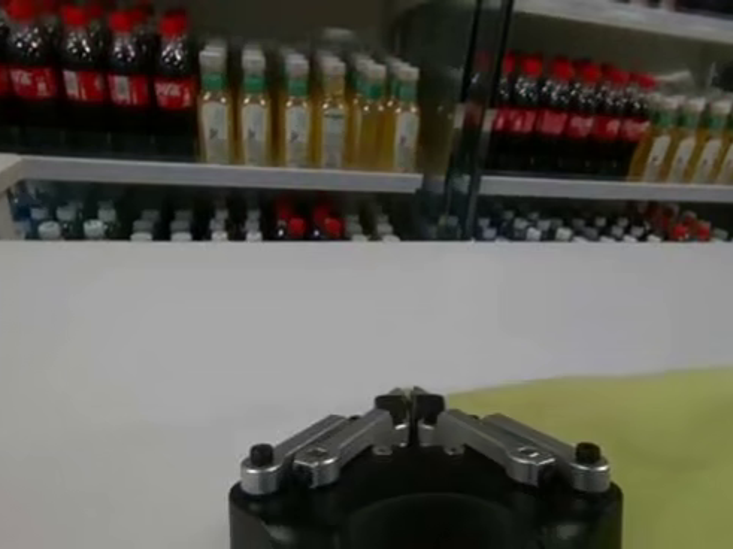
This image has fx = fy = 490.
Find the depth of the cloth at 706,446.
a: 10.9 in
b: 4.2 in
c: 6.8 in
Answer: a
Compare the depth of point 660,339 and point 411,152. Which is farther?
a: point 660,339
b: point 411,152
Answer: b
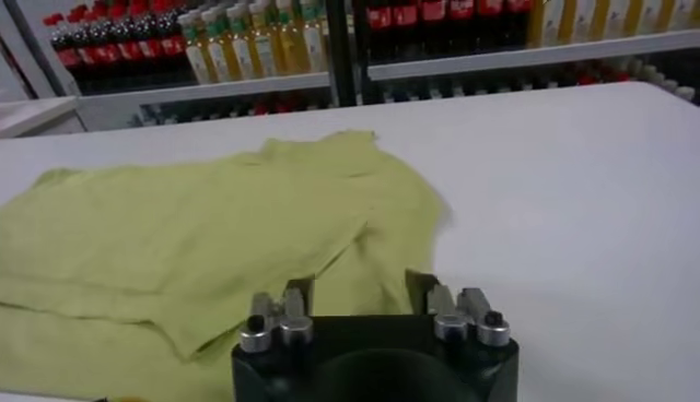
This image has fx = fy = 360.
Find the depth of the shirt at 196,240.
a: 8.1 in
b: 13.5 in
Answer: b
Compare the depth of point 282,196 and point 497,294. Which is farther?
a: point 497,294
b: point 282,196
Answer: b
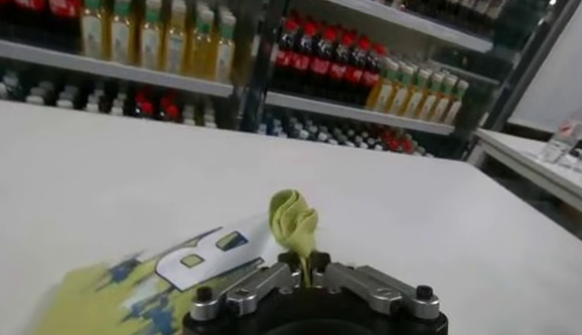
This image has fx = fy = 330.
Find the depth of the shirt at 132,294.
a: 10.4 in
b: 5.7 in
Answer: a
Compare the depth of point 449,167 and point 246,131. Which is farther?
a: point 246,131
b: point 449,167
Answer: a
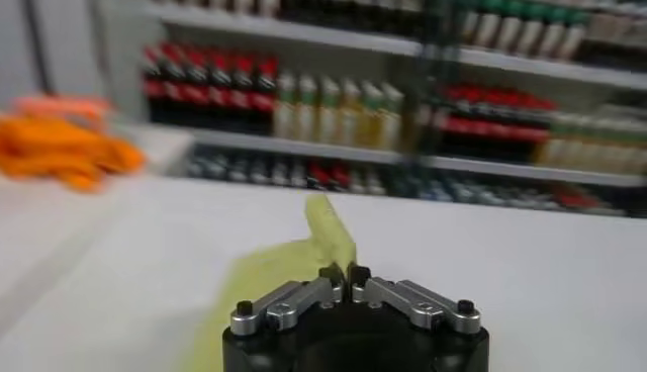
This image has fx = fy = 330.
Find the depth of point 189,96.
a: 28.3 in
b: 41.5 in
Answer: b
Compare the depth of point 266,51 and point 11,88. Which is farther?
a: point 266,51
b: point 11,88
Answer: b
